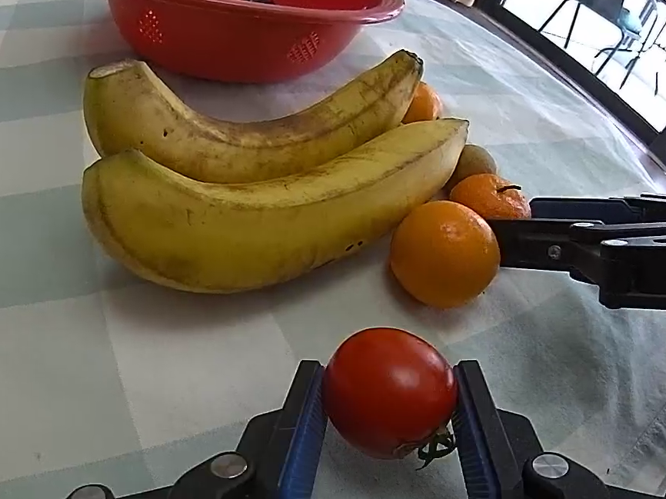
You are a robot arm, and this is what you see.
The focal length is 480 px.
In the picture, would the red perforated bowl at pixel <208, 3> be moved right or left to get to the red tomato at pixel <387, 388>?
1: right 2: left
1
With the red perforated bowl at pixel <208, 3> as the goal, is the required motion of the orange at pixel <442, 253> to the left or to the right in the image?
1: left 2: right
1
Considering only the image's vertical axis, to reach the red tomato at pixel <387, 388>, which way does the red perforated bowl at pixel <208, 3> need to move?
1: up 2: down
2
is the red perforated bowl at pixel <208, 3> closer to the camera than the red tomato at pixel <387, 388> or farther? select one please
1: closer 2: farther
2
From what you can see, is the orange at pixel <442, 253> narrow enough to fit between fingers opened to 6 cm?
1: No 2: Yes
2
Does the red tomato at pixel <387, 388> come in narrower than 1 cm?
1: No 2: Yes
1
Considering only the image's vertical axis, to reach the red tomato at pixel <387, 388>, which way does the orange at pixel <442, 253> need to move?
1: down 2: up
1
